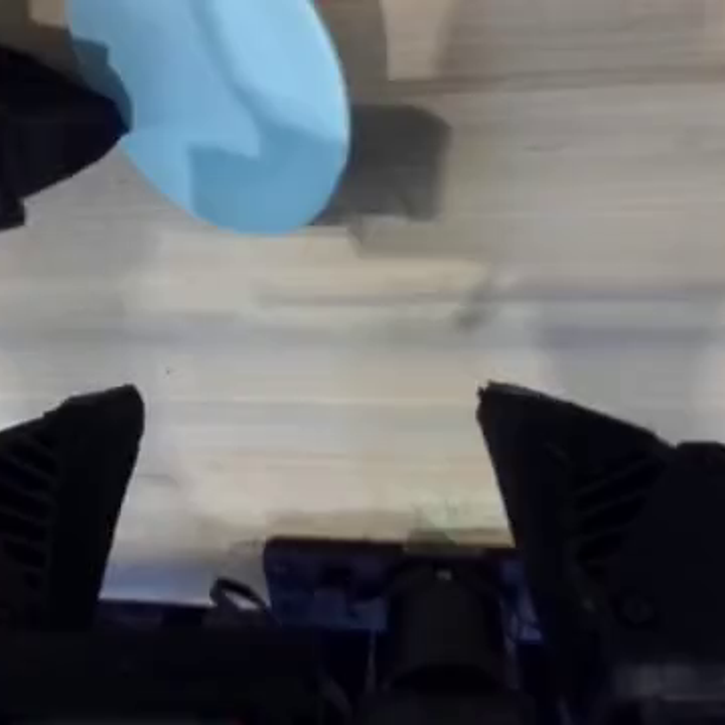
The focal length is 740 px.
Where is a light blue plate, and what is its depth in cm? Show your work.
Position in the image: (214, 69)
Edge pixels: (125, 116), (349, 116)
Span in pixels = 349 - 125 = 224 px
Physical span ≈ 8.4 cm
Distance from the camera = focal length * physical span / span in pixels = 740 * 8.4 / 224 = 27.8 cm
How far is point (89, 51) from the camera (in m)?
0.263
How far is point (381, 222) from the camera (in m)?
0.295
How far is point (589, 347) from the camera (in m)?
0.318
